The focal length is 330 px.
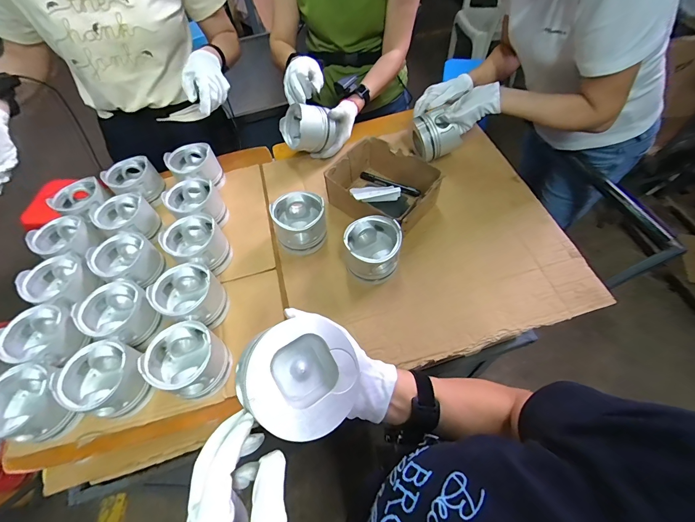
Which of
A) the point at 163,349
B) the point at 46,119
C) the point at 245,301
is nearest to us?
the point at 163,349

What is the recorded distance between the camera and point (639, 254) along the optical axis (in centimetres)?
155.8

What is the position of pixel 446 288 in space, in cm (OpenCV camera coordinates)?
(19.1, 5.4, 63.9)

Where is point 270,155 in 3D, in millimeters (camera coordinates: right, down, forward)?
(-201, -275, 860)

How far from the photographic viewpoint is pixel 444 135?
0.718m

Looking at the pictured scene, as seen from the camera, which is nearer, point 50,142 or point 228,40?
point 228,40

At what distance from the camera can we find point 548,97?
0.651 m

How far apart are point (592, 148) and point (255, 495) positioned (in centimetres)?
96.8

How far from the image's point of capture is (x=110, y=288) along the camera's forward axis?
0.566 meters

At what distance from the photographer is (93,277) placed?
23.97 inches

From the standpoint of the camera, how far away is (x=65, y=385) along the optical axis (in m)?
0.502

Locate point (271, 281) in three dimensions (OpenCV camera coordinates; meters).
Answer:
(-0.148, 0.040, 0.641)

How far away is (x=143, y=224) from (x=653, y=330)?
1.929m

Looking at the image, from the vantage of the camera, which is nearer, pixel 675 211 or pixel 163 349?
pixel 163 349

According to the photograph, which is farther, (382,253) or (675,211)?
(675,211)

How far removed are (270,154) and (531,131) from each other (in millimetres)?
671

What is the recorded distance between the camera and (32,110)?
1.828m

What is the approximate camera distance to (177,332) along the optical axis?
20.46 inches

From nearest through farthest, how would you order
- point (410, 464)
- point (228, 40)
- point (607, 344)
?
point (410, 464) → point (228, 40) → point (607, 344)

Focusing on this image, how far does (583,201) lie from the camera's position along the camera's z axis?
0.914 meters

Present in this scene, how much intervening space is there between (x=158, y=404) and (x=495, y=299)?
1.993 feet

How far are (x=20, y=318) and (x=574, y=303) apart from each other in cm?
96.1

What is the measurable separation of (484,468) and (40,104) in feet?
8.538
